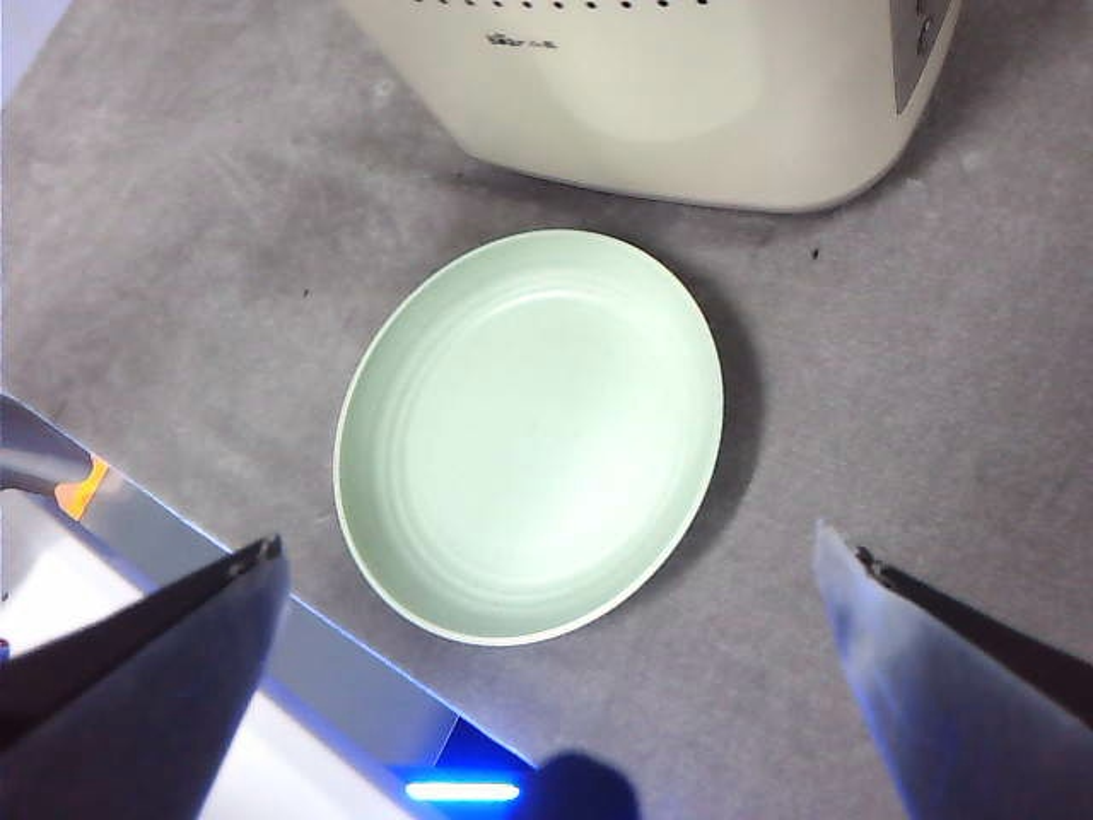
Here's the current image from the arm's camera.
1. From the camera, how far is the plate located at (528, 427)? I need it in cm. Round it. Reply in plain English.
Roughly 37 cm from the viewpoint.
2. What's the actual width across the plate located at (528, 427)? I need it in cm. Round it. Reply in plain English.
20 cm wide.
